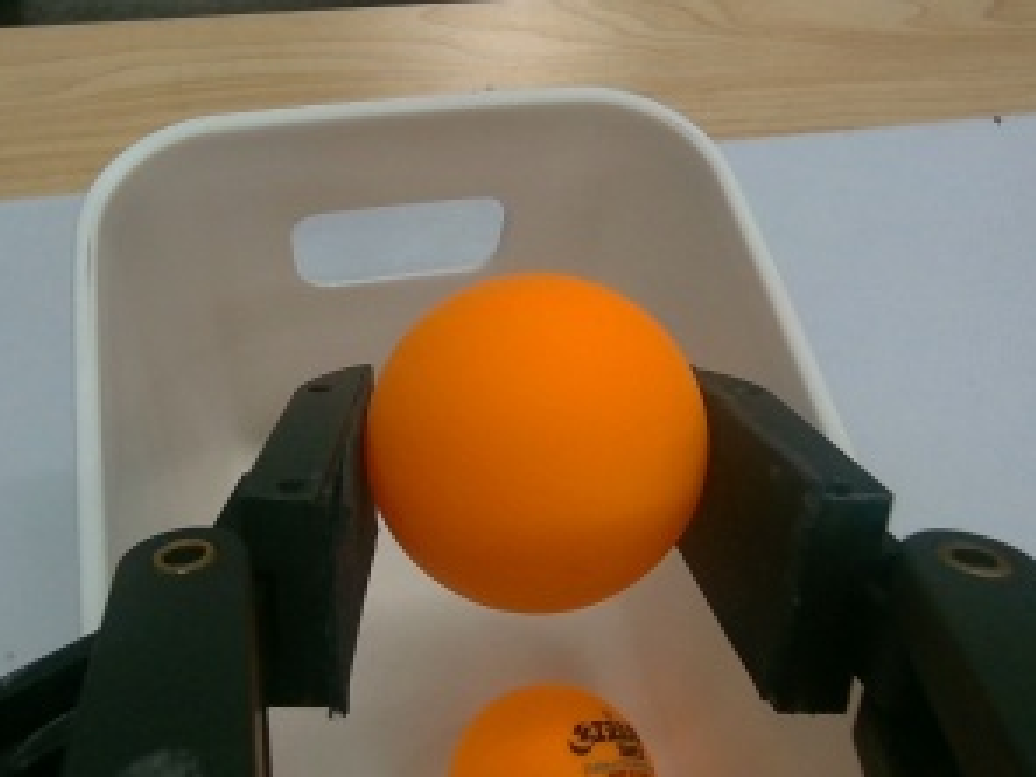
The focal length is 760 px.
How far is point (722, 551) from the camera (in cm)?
9.0
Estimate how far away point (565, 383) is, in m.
0.08
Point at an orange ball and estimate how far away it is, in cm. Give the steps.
Position in the image: (537, 407)
Opposite edges: (418, 323), (655, 561)
Size in pixels = √((655 − 418)² + (561 − 323)²) = 336 px
Physical size ≈ 4.0 cm
Distance from the camera = focal length × physical size ÷ size in pixels = 760 × 4.0 ÷ 336 = 9.0 cm
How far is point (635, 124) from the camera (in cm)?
12.8
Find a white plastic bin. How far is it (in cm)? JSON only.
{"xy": [526, 180], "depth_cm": 13.9}
